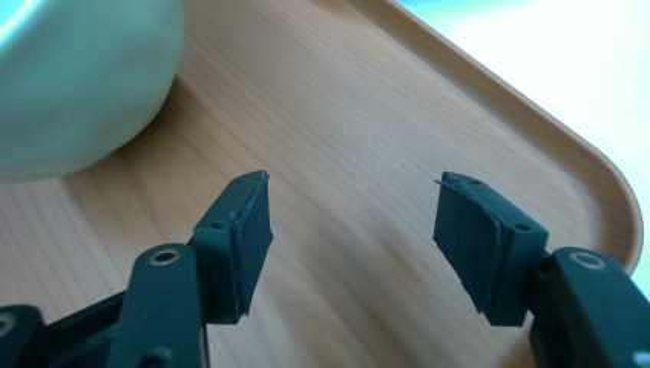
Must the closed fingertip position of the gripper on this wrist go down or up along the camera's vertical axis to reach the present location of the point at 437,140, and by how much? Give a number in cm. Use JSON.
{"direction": "up", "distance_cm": 2.5}

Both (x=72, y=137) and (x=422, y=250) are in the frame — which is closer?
(x=72, y=137)

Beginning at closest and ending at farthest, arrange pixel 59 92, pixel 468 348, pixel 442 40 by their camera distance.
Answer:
pixel 59 92 < pixel 468 348 < pixel 442 40

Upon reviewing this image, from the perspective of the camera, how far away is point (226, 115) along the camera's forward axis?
6.71 inches

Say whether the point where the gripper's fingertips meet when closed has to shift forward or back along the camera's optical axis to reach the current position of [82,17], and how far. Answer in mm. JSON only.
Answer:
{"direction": "back", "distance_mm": 22}

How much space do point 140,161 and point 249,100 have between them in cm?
6.2

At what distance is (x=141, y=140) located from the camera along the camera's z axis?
168 mm

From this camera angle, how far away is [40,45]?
0.082m

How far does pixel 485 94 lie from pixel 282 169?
10.6 centimetres

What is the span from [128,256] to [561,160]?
203mm

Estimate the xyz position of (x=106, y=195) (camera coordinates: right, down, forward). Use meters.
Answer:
(-0.104, 0.005, 0.160)

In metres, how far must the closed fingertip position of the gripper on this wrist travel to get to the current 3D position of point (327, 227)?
0.043

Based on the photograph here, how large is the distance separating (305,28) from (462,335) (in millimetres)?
171

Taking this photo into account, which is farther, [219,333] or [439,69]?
[439,69]

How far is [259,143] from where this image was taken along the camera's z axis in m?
0.164

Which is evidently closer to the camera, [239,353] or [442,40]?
[239,353]

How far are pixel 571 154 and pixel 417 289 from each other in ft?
0.304

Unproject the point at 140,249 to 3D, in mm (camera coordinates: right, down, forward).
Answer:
(-83, 30, 150)

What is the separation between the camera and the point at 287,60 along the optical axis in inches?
7.05

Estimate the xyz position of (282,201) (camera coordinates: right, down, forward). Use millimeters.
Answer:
(-18, 8, 155)

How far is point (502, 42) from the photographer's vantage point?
172 mm

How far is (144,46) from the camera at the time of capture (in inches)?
4.46

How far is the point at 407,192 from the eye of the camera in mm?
153

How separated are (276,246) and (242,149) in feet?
0.168

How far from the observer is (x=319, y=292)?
0.142 meters

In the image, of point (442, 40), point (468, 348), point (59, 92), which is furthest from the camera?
point (442, 40)

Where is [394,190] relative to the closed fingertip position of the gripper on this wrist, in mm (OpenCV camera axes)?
(25, 0, 43)
